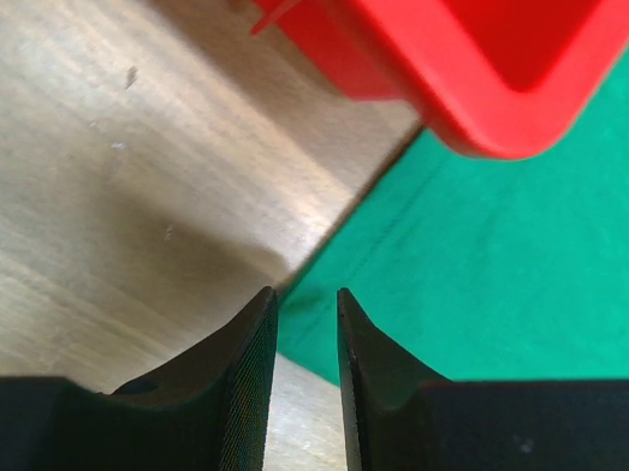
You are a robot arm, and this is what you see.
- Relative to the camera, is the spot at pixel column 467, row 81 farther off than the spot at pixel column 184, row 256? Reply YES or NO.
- NO
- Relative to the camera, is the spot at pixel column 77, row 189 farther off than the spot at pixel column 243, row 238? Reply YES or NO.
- NO
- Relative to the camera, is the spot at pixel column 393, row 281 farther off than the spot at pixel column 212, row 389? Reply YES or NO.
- YES
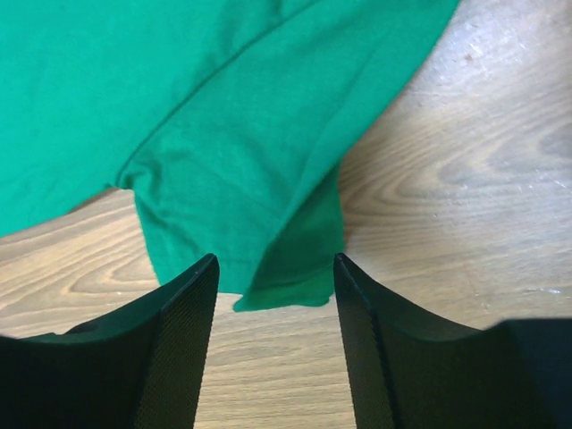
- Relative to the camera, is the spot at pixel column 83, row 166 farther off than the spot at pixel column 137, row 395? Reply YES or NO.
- YES
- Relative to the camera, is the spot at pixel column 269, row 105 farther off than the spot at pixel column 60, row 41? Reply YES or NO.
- NO
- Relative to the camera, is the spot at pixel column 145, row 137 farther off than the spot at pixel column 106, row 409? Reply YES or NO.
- YES
